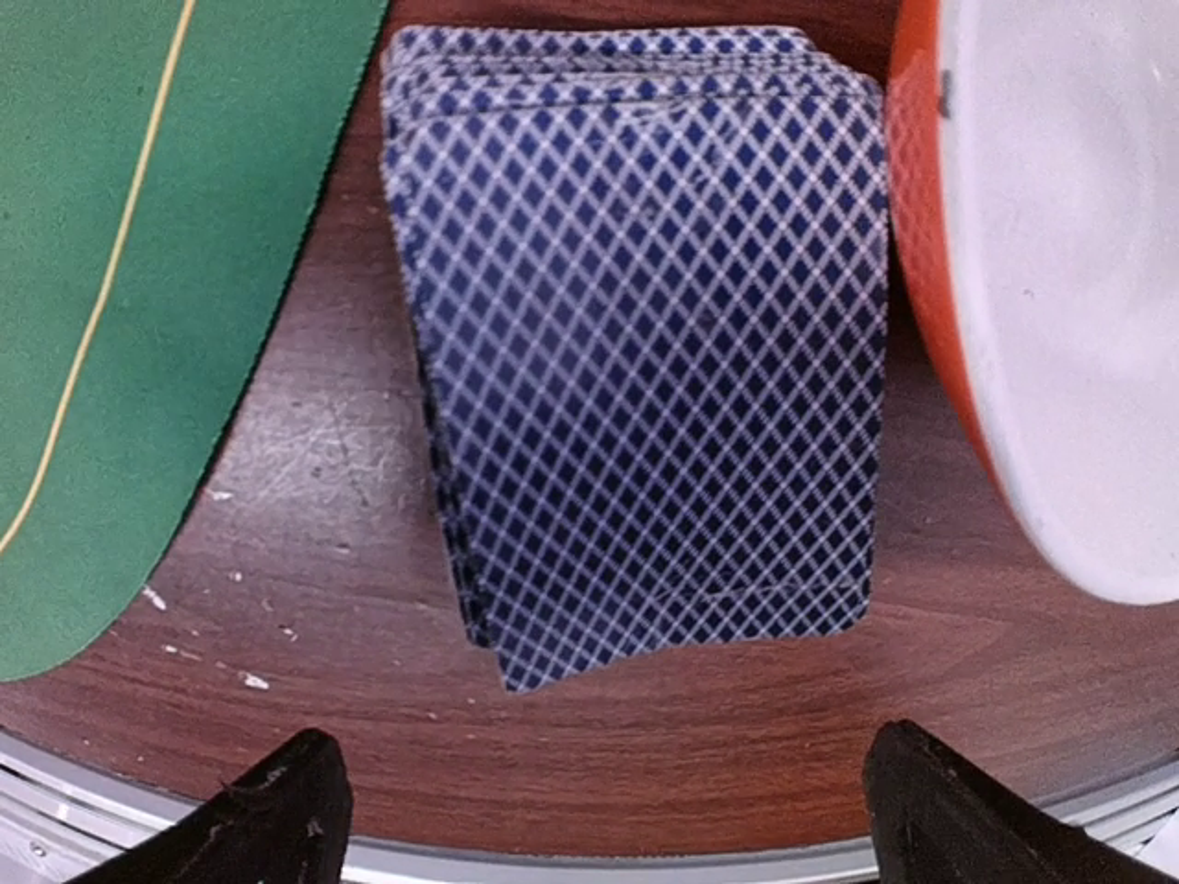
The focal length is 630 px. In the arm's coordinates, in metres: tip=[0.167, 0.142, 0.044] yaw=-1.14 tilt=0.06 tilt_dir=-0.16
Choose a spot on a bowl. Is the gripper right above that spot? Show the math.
Bowl: at (1087, 455)
Going straight down, the gripper lands at: (600, 635)
Error right in the picture ≈ 0.071 m
Error up in the picture ≈ 0.054 m
Picture right, in the arm's axes = (cos(yaw), sin(yaw)) = (cos(-1.14), sin(-1.14)) = (0.418, -0.909)
Picture up, in the arm's axes = (-sin(yaw), cos(yaw)) = (0.909, 0.418)
Move = error right × picture right + error up × picture up = 0.071 × (0.418, -0.909) + 0.054 × (0.909, 0.418) = (0.079, -0.042) m
Goal = tip + move = (0.167, 0.142) + (0.079, -0.042) = (0.246, 0.100) m
Length of the move = √(0.079² + (-0.042)²) = 0.089 m
Lined up (within 0.02 m)? 0.089 ≥ 0.02, so no
